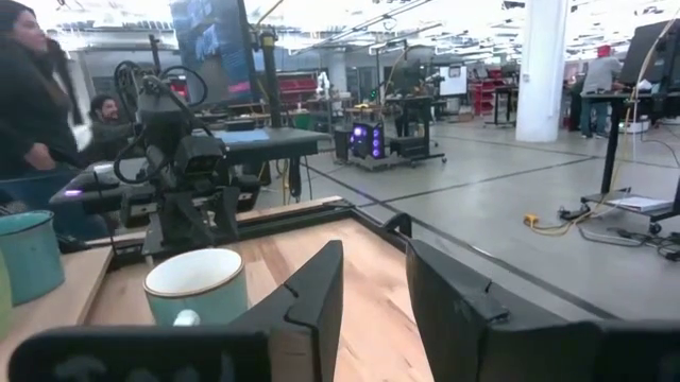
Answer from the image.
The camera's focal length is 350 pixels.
What distance separates the spot at x=303, y=38 from the camera? Use feet.
Answer:
approximately 16.7 feet
What is the distance between the camera and the spot at x=357, y=40? Use feet.
Answer:
approximately 17.2 feet
How far does the camera sit from the spot at x=346, y=166? Use feet.
Answer:
approximately 16.5 feet
Which is the far one, the spot at x=510, y=254 or the spot at x=566, y=55?
Answer:
the spot at x=566, y=55
